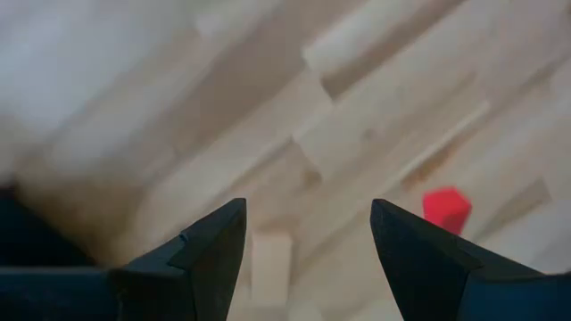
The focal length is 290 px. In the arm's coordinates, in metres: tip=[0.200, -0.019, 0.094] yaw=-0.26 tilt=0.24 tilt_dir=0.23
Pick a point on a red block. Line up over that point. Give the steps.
Red block: at (445, 209)
Where the gripper would land: (269, 153)
Offset right in the image ≈ 0.156 m
Offset up in the image ≈ -0.057 m
Image right, in the arm's axes = (cos(yaw), sin(yaw)) = (cos(-0.26), sin(-0.26)) = (0.966, -0.257)
Image up, in the arm's axes = (-sin(yaw), cos(yaw)) = (0.257, 0.966)
Move = offset right × image right + offset up × image up = 0.156 × (0.966, -0.257) + (-0.057) × (0.257, 0.966) = (0.136, -0.095) m
Goal = tip + move = (0.200, -0.019) + (0.136, -0.095) = (0.336, -0.114) m
Length of the move = √(0.136² + (-0.095)²) = 0.166 m
Lined up before the move (within 0.02 m)? 0.166 ≥ 0.02, so no
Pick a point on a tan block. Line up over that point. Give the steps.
Tan block: at (269, 262)
Where the gripper would land: (269, 153)
Offset right in the image ≈ -0.001 m
Offset up in the image ≈ -0.094 m
Image right, in the arm's axes = (cos(yaw), sin(yaw)) = (cos(-0.26), sin(-0.26)) = (0.966, -0.257)
Image up, in the arm's axes = (-sin(yaw), cos(yaw)) = (0.257, 0.966)
Move = offset right × image right + offset up × image up = -0.001 × (0.966, -0.257) + (-0.094) × (0.257, 0.966) = (-0.025, -0.091) m
Goal = tip + move = (0.200, -0.019) + (-0.025, -0.091) = (0.175, -0.110) m
Length of the move = √((-0.025)² + (-0.091)²) = 0.094 m
Lined up before the move (within 0.02 m)? 0.094 ≥ 0.02, so no
